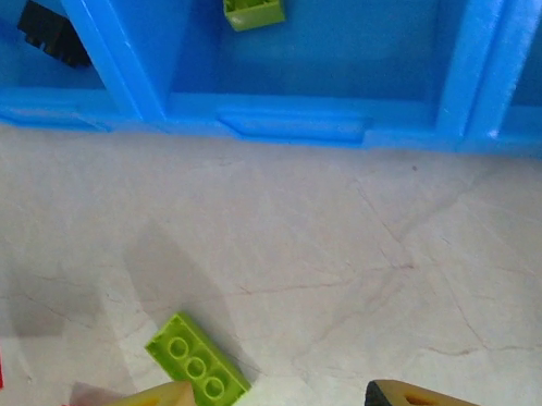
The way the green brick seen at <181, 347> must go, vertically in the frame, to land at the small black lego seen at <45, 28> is up.
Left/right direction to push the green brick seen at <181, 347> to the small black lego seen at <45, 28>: left.
